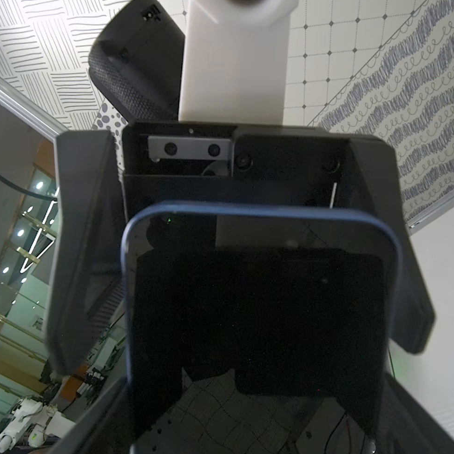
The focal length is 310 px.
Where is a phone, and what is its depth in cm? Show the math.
Location: (262, 289)
Edges: (127, 349), (387, 354)
Apparent size = sqrt((387 - 127)^2 + (354 - 349)^2) = 260 px
Real size ≈ 6.9 cm
Distance from the camera = focal length * real size / apparent size = 310 * 6.9 / 260 = 8.2 cm
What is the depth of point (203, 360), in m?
0.083
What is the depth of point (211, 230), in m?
0.077
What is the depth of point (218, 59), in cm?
12.9
